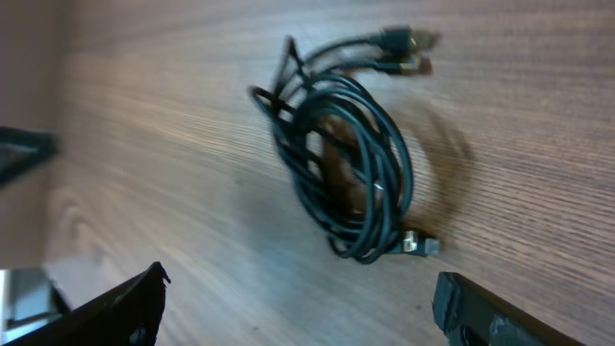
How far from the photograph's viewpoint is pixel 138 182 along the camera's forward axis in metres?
0.457

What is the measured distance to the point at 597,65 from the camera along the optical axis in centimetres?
16.0

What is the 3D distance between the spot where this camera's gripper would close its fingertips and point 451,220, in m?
0.144

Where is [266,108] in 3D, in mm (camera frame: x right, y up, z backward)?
(-29, 49, -238)

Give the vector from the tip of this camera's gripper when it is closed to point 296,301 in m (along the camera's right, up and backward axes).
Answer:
(-0.007, -0.081, -0.184)

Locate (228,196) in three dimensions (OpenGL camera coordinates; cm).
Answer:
(-8.2, -2.6, -33.5)

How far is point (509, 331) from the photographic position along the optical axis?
2.53 inches

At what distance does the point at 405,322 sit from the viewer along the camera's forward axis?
22.0 centimetres

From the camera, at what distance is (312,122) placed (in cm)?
22.7

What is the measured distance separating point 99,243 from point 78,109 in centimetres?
27.1

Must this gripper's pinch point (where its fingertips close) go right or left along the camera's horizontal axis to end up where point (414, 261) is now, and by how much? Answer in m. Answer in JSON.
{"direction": "right", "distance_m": 0.077}

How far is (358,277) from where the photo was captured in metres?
0.242

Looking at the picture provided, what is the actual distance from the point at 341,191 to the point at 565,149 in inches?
5.60

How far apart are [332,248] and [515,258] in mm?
125

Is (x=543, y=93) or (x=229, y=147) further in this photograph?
(x=229, y=147)

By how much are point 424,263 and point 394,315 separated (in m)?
0.046

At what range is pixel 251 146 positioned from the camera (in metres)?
0.314

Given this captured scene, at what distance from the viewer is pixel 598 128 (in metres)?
0.159

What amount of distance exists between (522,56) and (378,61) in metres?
0.087

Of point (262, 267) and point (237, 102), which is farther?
point (237, 102)

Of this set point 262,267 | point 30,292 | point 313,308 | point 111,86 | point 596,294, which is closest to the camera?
point 596,294

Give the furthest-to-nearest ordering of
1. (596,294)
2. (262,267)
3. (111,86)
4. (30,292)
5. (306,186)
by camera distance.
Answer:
(30,292)
(111,86)
(262,267)
(306,186)
(596,294)

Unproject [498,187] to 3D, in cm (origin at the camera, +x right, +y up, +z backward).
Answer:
(11.7, -0.9, -18.6)

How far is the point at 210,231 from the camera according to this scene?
0.353 m

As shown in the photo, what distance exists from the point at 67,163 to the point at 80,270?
0.222 meters

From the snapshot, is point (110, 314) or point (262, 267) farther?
point (262, 267)

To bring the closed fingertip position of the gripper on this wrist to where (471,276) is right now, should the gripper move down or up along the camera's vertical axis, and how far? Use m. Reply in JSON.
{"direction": "down", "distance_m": 0.031}
